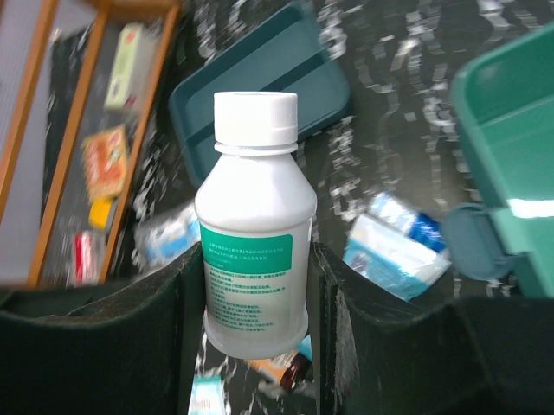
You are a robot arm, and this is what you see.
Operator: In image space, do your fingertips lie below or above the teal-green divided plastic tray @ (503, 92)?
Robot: below
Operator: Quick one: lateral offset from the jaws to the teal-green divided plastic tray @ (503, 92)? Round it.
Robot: right: 19 cm
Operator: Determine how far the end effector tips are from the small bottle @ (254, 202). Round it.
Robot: ~4 cm
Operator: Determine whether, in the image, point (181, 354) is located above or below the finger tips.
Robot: below
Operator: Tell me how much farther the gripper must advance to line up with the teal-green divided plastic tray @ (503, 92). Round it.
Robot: ~15 cm
